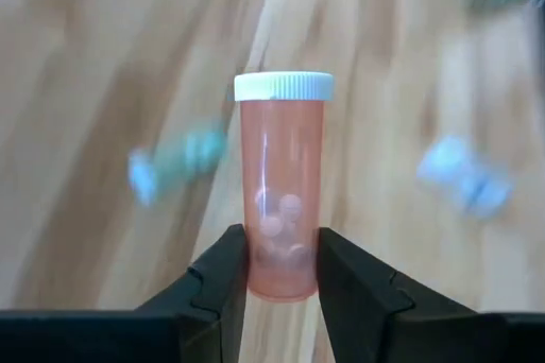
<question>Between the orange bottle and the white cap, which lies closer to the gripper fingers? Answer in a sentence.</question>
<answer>That's the orange bottle.</answer>
